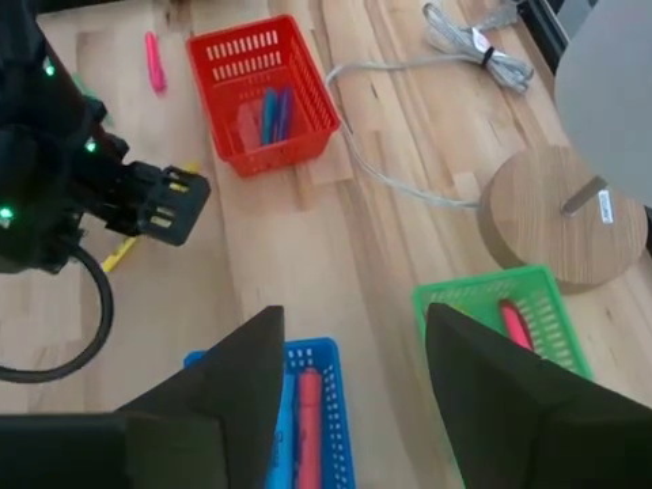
need to line the fingers up with the yellow marker located at (113, 258), which way, left or right?

left

Give the horizontal offset in the image from the fingertips to the blue basket located at (307, 352). Answer in centimeters. Just the number. Use signs: + is right.

-1.7

The yellow marker located at (113, 258): still ahead of the fingertips after they advance 40 cm in the direction they face? Write 1 for yes and 0 for no.

0

How far forward along the approach axis does the blue basket located at (307, 352) sit relative to the gripper's fingertips in centimeters? Just the number.

19.0

Determine, in the wrist camera frame, whether the TCP must shift up or down to point straight at the blue basket located at (307, 352).

down

